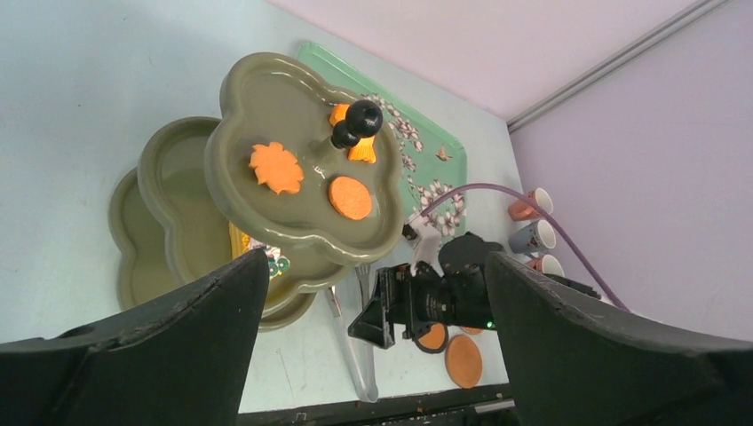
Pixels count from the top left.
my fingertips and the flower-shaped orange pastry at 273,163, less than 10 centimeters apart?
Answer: No
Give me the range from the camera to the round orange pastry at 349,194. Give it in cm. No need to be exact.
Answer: 34
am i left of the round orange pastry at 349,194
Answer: No
